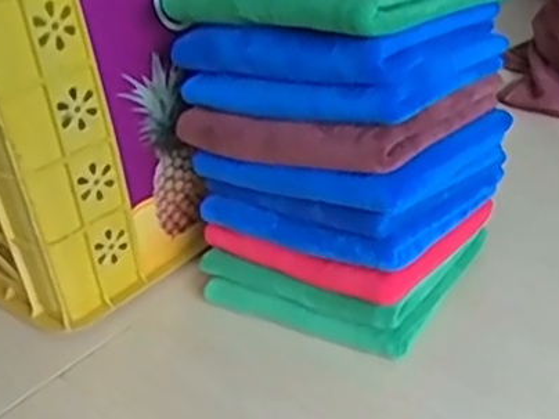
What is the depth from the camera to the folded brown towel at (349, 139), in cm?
57.4
